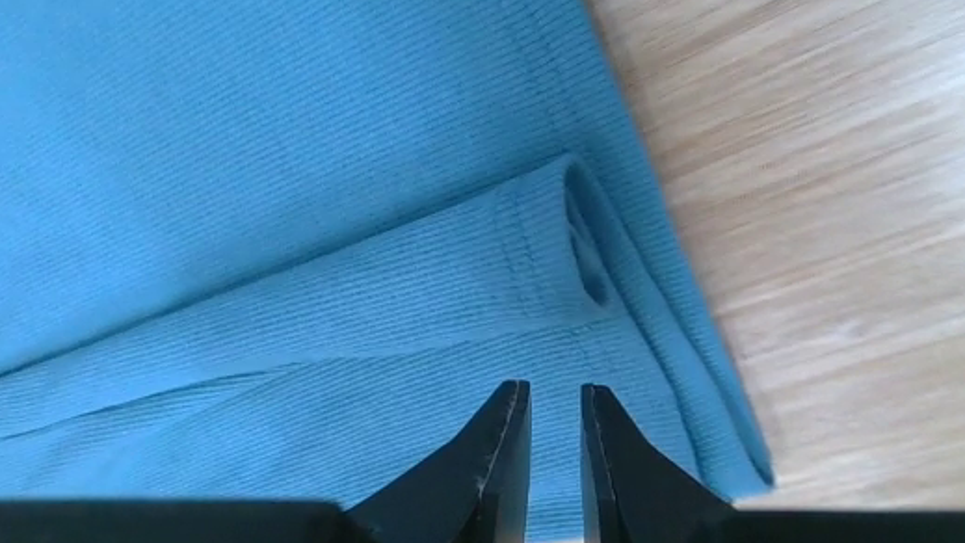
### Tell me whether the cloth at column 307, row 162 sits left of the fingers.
Yep

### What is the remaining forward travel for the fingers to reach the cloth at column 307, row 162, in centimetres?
5.9 cm or so.

